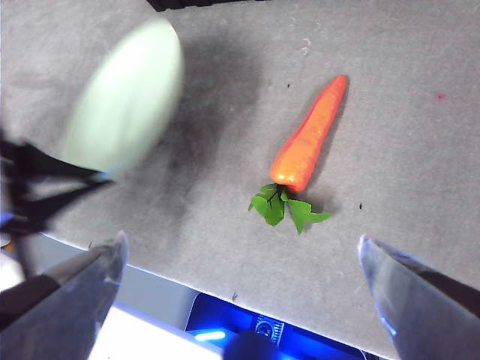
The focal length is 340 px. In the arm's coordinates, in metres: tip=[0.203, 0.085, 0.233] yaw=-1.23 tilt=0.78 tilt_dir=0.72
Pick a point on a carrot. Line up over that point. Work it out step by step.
Carrot: at (292, 168)
Where the gripper would land: (323, 277)
Offset right in the picture ≈ -0.017 m
Offset up in the picture ≈ 0.104 m
Picture right, in the arm's axes = (cos(yaw), sin(yaw)) = (cos(-1.23), sin(-1.23)) = (0.334, -0.942)
Picture up, in the arm's axes = (-sin(yaw), cos(yaw)) = (0.942, 0.334)
Move = offset right · picture right + offset up · picture up = -0.017 · (0.334, -0.942) + 0.104 · (0.942, 0.334) = (0.092, 0.051) m
Goal = tip + move = (0.203, 0.085) + (0.092, 0.051) = (0.295, 0.136) m
Distance to move = √(0.092² + 0.051²) = 0.105 m
Lined up already (within 0.02 m)? 0.105 ≥ 0.02, so no
